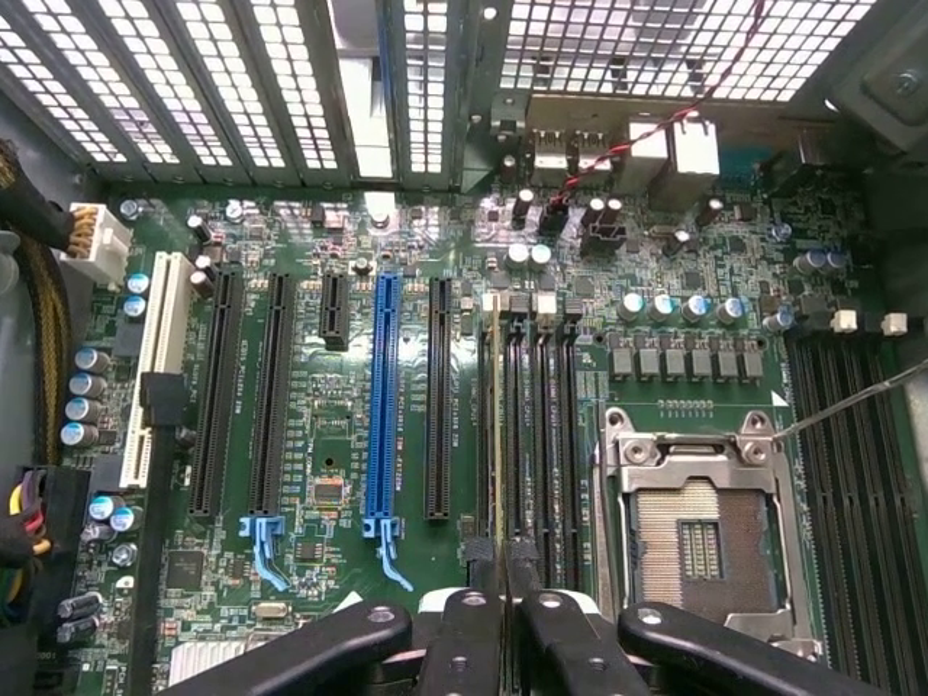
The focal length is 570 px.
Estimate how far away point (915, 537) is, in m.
0.21
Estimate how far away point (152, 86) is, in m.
0.18
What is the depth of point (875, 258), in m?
0.24
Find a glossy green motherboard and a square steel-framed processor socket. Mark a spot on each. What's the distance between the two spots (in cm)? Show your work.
Glossy green motherboard: pixel (326, 508), depth ≈ 20.4 cm
Square steel-framed processor socket: pixel (699, 538), depth ≈ 20.5 cm
Gap across the image ≈ 13.5 cm
Depth gap = 20.5 − 20.4 = 0.1 cm
Distance = √(gap across the image² + depth gap²) = √(13.5² + 0.1²) = 13.5 cm
